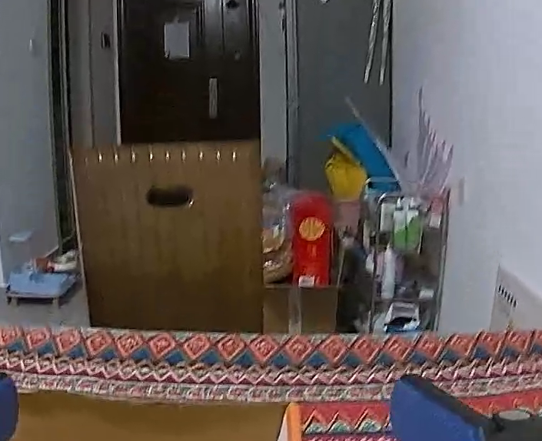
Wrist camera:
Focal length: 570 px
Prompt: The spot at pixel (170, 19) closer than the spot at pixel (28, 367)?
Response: No

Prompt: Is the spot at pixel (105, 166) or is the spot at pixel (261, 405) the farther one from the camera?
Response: The spot at pixel (105, 166) is farther.

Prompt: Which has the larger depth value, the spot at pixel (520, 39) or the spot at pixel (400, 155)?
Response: The spot at pixel (400, 155), it's more distant.

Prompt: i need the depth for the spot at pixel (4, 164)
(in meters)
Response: It's 2.70 m away.

